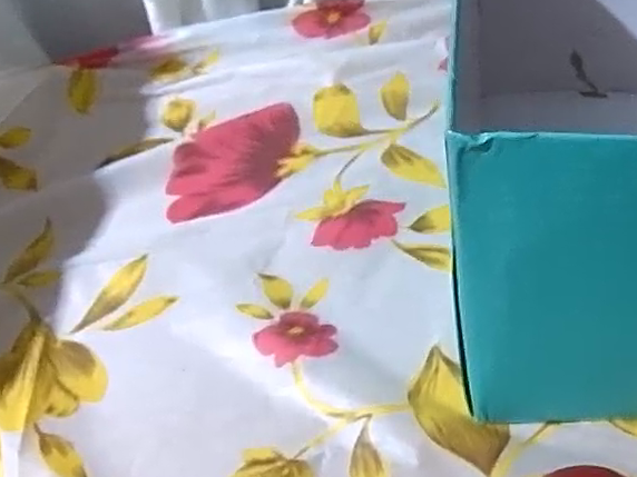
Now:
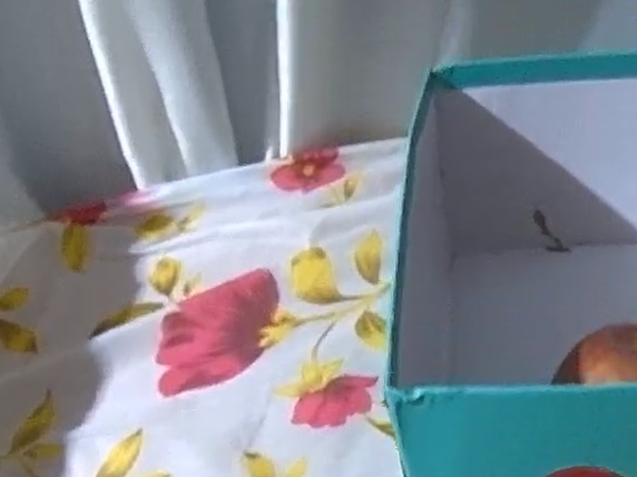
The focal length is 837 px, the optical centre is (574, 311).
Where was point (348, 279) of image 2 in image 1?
[373, 115]
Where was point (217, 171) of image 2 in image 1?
[237, 16]
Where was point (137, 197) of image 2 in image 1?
[151, 41]
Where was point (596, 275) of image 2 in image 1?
[633, 117]
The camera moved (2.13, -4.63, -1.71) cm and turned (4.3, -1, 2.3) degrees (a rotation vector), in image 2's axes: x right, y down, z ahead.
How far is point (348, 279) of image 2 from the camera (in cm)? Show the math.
Same point in image 1: (373, 115)
Lens distortion: too large to triangulate
Estimated depth ≈ 41.9 cm
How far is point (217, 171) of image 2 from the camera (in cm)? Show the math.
Same point in image 1: (237, 16)
Lens distortion: too large to triangulate
Estimated depth ≈ 47.3 cm
